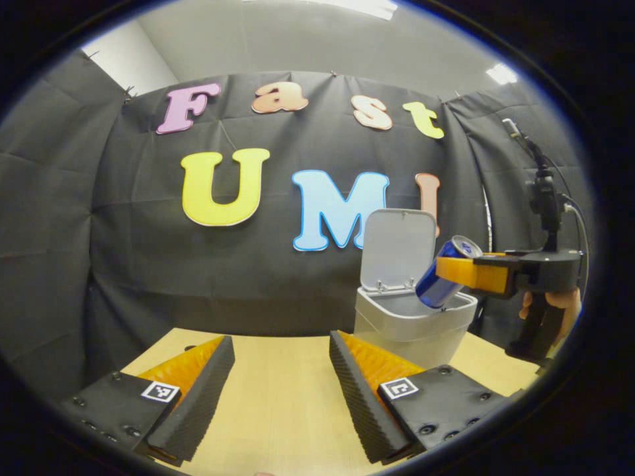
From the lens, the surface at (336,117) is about 793 millimetres away.
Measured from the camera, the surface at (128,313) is 581 millimetres away.
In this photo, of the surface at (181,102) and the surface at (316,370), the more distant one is the surface at (181,102).
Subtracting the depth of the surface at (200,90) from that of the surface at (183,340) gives -101 millimetres.
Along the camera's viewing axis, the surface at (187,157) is 654 millimetres out.
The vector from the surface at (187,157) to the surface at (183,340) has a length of 810 millimetres.
